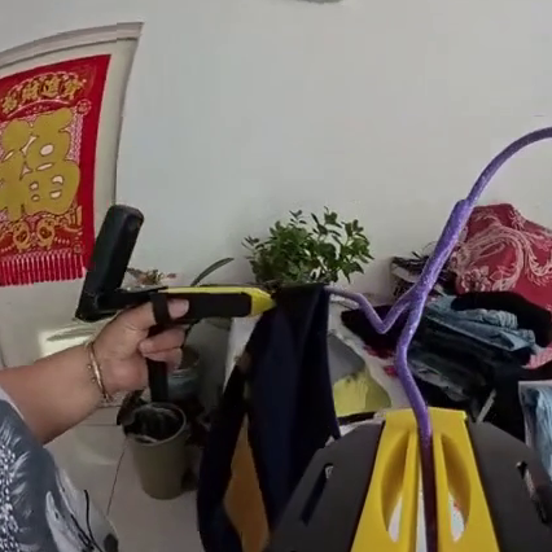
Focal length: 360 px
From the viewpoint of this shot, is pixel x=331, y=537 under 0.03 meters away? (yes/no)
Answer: no
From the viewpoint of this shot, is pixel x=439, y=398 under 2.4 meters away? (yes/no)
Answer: yes
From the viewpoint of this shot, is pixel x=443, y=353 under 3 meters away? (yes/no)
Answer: yes
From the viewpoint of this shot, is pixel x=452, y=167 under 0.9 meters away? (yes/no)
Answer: no
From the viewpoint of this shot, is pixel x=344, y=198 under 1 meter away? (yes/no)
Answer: no
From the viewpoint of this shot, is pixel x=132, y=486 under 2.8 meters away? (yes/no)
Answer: yes
